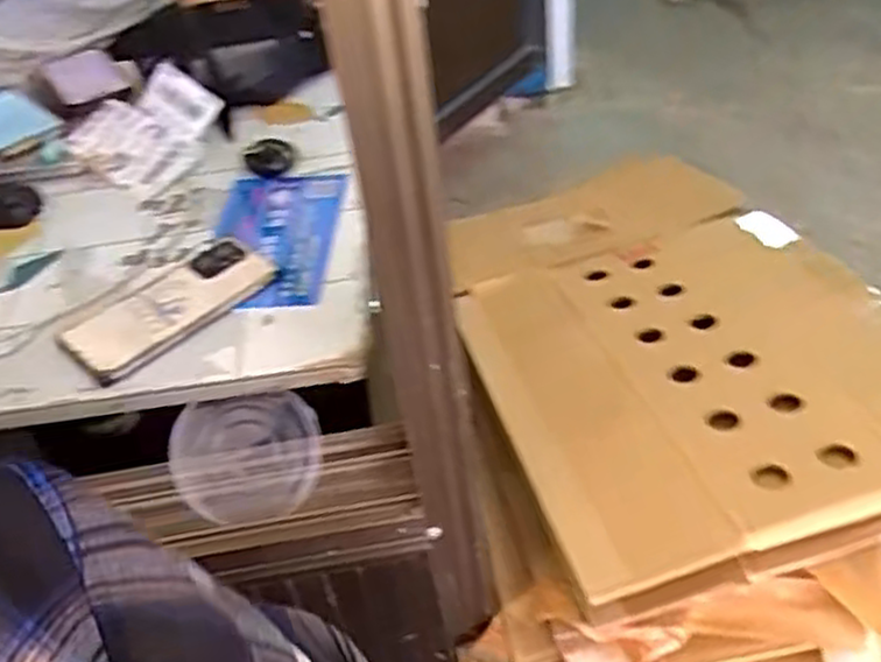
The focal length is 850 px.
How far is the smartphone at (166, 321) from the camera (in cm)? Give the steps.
Edges: (76, 362), (261, 254)
Actual size parallel to the image plane: about 16.9 cm
Size in the image = sqrt((261 - 76)^2 + (362 - 254)^2) = 214 px
Depth = focal length * actual size / size in the image = 850 * 16.9 / 214 = 67.1 cm
